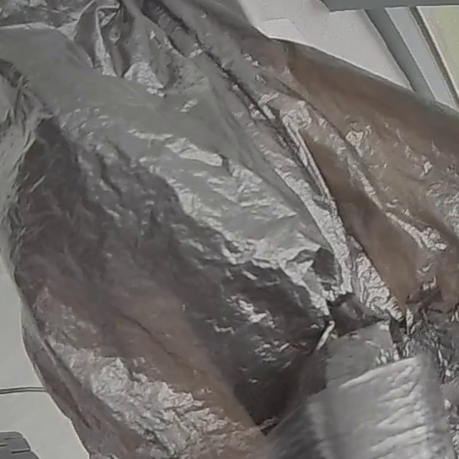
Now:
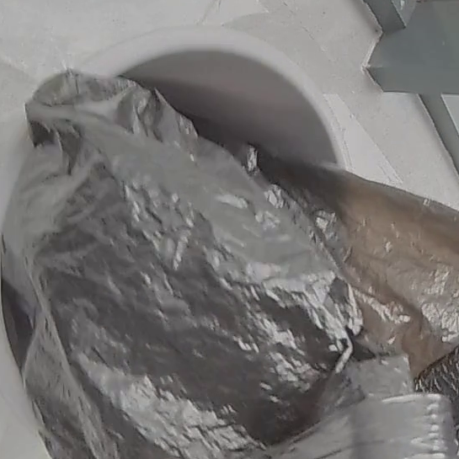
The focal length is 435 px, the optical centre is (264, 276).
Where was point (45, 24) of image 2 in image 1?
out of view
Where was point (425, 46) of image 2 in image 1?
out of view
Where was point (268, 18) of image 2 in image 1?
out of view
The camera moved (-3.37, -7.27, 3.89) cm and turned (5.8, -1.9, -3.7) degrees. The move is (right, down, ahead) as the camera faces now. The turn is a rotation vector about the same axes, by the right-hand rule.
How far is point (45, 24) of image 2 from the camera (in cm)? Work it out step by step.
Match in image 1: out of view, so can't triangulate
Estimated depth ≈ 31.4 cm
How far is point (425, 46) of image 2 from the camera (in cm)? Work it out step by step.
Match in image 1: out of view, so can't triangulate
Estimated depth ≈ 55.9 cm
